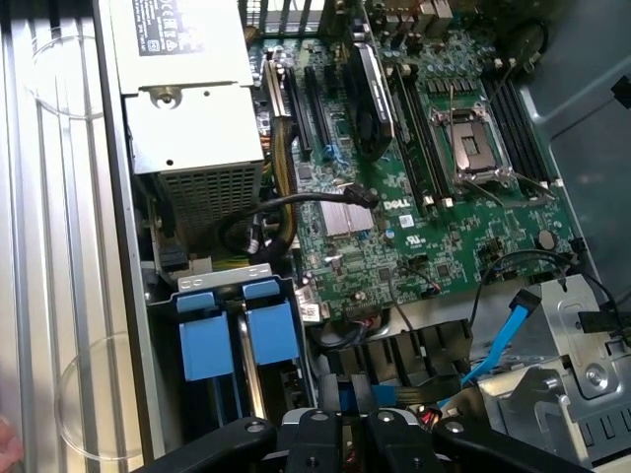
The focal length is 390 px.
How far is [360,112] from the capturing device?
34.7 cm

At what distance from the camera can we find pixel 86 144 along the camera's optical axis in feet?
1.161

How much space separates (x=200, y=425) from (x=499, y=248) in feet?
1.006

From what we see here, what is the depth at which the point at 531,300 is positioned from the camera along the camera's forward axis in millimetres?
257

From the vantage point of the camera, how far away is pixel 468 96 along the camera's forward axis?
428mm

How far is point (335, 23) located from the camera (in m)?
0.383

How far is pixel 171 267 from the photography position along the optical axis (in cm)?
20.2

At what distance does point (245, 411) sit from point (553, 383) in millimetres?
163

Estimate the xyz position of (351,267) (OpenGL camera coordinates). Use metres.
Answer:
(0.033, -0.024, -0.348)

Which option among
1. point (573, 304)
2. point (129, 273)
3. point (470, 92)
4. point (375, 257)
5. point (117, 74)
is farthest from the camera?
point (470, 92)

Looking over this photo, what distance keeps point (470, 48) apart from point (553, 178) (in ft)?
0.582

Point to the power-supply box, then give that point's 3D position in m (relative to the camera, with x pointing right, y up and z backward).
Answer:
(182, 93), at (-0.068, 0.076, -0.198)

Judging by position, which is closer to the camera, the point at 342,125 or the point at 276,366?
the point at 276,366

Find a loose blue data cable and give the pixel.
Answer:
[498,339]

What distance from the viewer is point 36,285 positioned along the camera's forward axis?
316mm

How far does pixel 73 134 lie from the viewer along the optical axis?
0.354 meters

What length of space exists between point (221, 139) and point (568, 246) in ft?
1.247

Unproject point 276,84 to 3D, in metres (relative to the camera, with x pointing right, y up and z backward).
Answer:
(-0.036, 0.149, -0.366)

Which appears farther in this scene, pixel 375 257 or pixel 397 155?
pixel 397 155
